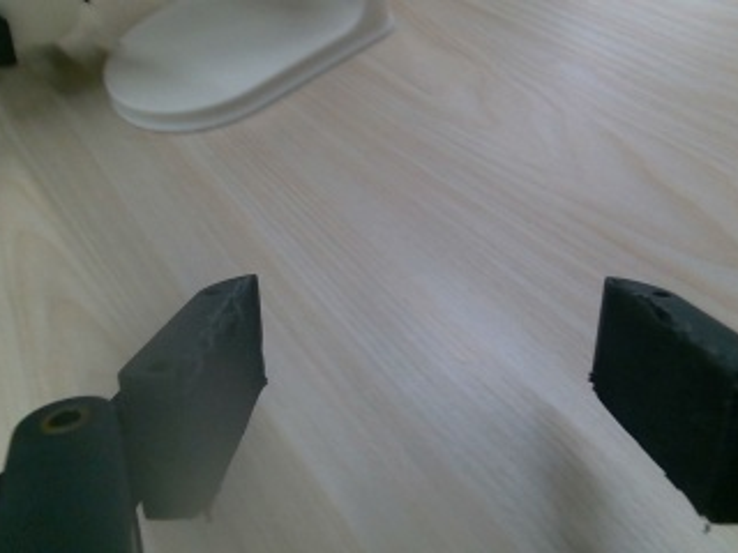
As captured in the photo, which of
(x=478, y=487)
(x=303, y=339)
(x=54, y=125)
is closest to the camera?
(x=478, y=487)

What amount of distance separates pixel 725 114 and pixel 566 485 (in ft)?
0.505

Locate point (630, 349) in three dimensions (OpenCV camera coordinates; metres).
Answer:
(0.046, 0.013, 0.087)

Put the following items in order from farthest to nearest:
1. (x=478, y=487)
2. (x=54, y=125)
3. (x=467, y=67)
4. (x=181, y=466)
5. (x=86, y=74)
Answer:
(x=86, y=74), (x=54, y=125), (x=467, y=67), (x=478, y=487), (x=181, y=466)

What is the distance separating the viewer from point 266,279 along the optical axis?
0.173 m

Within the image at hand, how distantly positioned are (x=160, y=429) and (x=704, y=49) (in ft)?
0.809

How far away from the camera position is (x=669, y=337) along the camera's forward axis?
0.076 meters

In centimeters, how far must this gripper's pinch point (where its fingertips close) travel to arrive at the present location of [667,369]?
5.0

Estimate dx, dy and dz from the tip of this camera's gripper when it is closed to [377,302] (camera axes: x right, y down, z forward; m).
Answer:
(-0.010, 0.002, 0.049)

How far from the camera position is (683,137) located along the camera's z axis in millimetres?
180

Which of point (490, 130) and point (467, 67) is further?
point (467, 67)

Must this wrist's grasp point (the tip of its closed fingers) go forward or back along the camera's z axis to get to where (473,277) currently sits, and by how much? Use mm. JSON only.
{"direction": "forward", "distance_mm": 49}

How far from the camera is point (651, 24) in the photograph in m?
0.218

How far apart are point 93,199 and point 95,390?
8.8 centimetres

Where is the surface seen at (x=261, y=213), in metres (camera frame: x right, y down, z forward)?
(-0.040, -0.024, 0.190)

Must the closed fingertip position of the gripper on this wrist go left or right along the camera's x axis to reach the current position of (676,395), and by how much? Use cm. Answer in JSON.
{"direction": "right", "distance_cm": 3.5}

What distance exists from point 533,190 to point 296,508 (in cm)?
12.9

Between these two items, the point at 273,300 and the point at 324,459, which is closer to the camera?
the point at 324,459

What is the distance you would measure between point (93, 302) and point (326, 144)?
0.106 meters

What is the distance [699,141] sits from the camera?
17.8 cm

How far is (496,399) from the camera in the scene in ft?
0.455

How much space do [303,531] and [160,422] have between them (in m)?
0.077

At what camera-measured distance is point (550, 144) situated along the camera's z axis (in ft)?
0.617

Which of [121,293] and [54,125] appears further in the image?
[54,125]

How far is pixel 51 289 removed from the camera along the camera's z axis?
185 mm

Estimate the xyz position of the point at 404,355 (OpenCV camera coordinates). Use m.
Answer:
(0.011, 0.024, 0.150)

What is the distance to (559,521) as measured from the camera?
0.120 meters
